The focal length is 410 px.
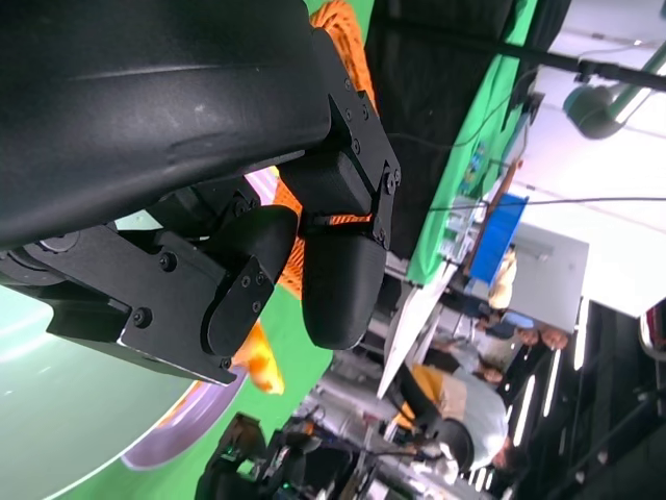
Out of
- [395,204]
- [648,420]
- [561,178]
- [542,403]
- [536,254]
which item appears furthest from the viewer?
[542,403]

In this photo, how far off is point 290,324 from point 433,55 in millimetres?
623

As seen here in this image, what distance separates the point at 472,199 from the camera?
41.86 inches

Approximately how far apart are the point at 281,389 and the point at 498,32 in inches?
29.20

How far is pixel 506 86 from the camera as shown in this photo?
961mm

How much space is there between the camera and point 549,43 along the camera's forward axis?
3.911 feet

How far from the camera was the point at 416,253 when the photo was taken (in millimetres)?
1149

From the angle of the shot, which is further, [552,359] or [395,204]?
[552,359]

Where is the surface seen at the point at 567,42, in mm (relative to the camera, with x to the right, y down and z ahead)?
(847, -778, 1506)

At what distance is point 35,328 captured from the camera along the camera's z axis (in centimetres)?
28.4

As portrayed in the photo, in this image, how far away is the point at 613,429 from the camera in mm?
4148

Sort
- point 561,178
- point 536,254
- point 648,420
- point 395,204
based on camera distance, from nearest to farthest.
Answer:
point 395,204 < point 536,254 < point 561,178 < point 648,420

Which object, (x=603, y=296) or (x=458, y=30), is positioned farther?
(x=603, y=296)

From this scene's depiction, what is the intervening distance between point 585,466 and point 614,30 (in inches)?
175.65

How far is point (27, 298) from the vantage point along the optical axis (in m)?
0.274

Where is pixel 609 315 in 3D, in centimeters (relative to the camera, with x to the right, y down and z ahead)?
(315.1, 75.7, 474.2)

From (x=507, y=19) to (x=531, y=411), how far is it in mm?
5290

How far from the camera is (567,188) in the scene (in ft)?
6.560

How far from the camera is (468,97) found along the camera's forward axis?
2.820 feet

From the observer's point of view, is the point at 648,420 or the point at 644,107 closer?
the point at 644,107

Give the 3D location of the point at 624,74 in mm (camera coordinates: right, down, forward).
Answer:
(488, -303, 693)

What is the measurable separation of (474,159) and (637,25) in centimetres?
82.7

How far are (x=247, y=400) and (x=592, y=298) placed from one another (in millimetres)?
2342
